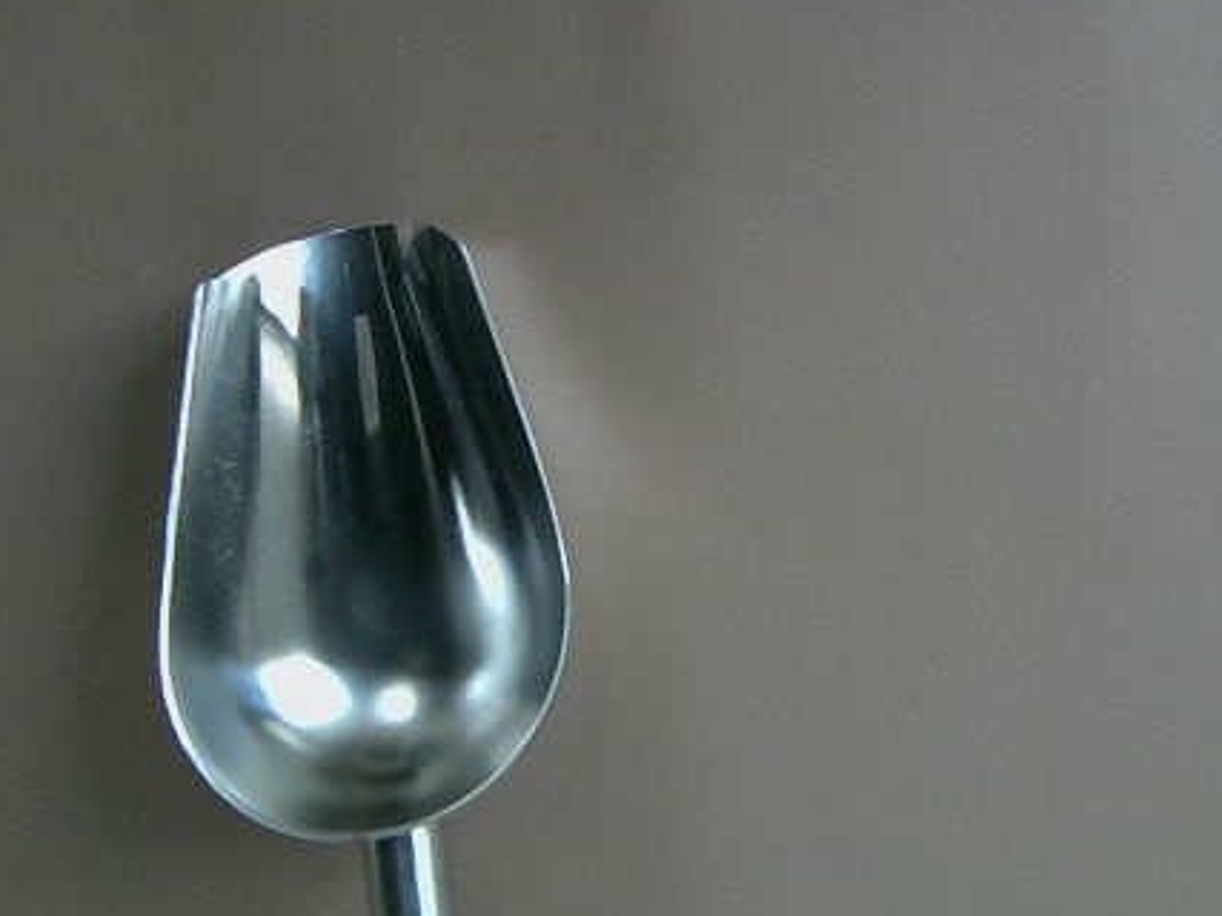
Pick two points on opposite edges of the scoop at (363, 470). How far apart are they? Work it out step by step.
Actual size ≈ 14.7 cm
Edge pixels: (363, 227), (363, 840)
Apparent size = 840 - 227 = 613 px
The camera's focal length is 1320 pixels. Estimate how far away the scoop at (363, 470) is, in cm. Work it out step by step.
Depth = focal length × actual size / apparent size = 1320 × 14.7 / 613 = 31.7 cm
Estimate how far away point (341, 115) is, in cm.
35.0
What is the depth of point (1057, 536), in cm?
34.0
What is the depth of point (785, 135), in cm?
34.6
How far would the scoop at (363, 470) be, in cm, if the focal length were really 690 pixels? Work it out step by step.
Depth = focal length × actual size / apparent size = 690 × 14.7 / 613 = 16.5 cm
